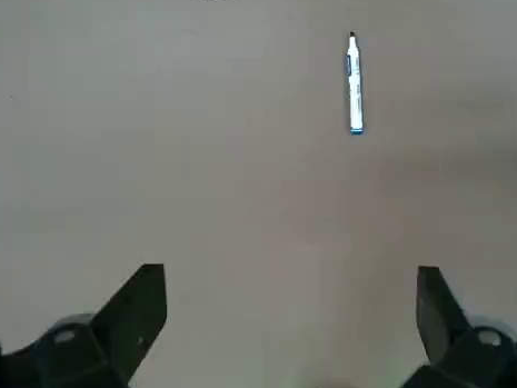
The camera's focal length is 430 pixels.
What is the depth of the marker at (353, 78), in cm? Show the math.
Actual size ≈ 13.5 cm
Opposite edges: (351, 32), (357, 133)
Apparent size = √((357 - 351)² + (133 - 32)²) = 101 px
Distance from the camera = focal length × actual size / apparent size = 430 × 13.5 / 101 = 57.5 cm
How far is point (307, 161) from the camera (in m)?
0.606
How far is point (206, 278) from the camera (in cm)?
64.1
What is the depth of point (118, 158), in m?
0.620
